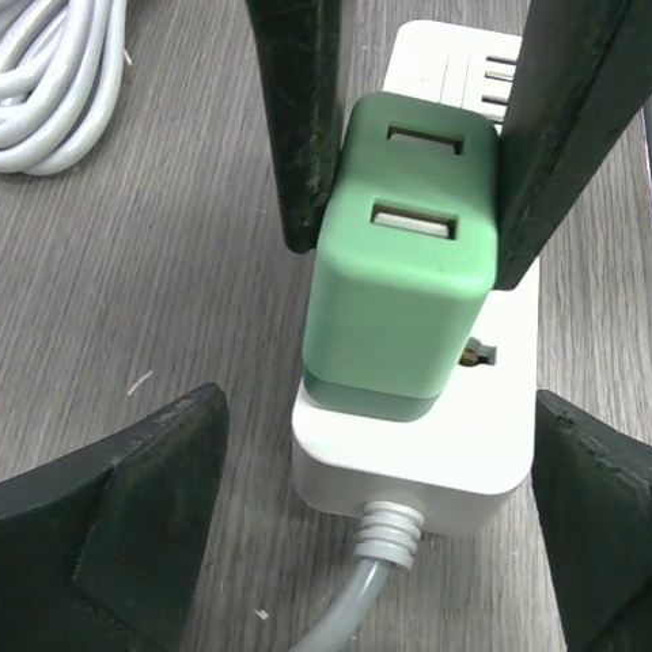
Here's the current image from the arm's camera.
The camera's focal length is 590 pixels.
End to end, the green plug spans about 0.056 metres.
A gripper closing on the green plug needs an opening of about 0.025 metres.
Looking through the camera, the green plug is about 0.082 metres away.
